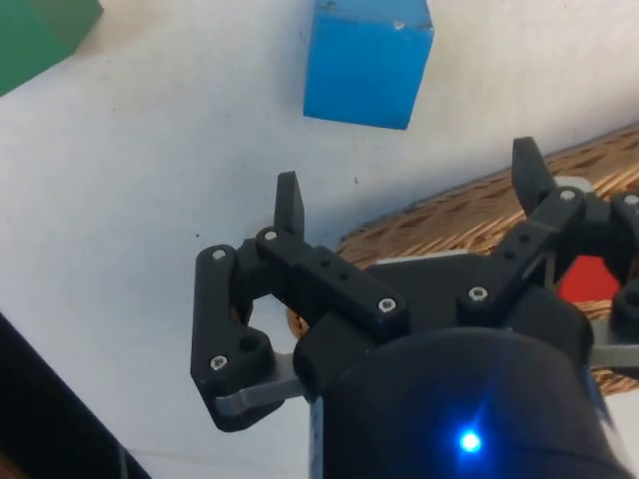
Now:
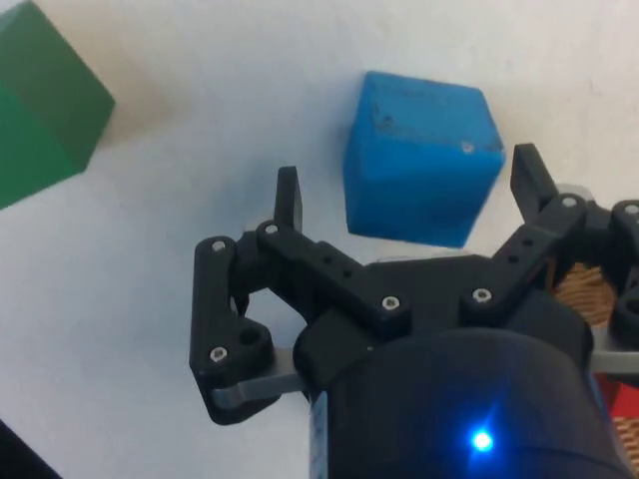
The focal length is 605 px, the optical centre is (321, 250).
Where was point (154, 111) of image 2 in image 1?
[137, 17]
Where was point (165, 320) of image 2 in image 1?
[160, 231]
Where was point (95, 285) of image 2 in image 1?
[96, 194]
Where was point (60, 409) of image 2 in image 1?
[73, 324]
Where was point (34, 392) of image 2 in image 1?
[49, 306]
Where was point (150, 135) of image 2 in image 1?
[135, 41]
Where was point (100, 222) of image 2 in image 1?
[97, 129]
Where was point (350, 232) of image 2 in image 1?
[305, 115]
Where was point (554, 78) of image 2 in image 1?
out of view
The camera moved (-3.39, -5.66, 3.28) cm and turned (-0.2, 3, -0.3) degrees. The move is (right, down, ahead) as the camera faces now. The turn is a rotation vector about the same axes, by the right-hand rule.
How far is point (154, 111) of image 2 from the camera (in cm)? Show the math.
In image 1: (137, 17)
Lens distortion: small
Without the rotation = (137, 17) rotated by (0.2, -3, 0.3) degrees = (103, 9)
Disparity in y = 9 - 111 = -102 px
Pixels from centre = 9 - 250 = -241 px
Depth = (focal length * move down - pixels from centre * move ahead) / disparity = (605 * (-5.66) - (-241) * 3.28) / (-102) = (-3424.3 - (-790.48)) / (-102) = -2633.82 / (-102) = 25.8 cm
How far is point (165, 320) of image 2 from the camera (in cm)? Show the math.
In image 1: (160, 231)
Lens distortion: small
Without the rotation = (160, 231) rotated by (0.2, -3, 0.3) degrees = (126, 228)
Disparity in y = 228 - 320 = -92 px
Pixels from centre = 228 - 250 = -22 px
Depth = (focal length * move down - pixels from centre * move ahead) / disparity = (605 * (-5.66) - (-22) * 3.28) / (-92) = (-3424.3 - (-72.16)) / (-92) = -3352.14 / (-92) = 36.4 cm
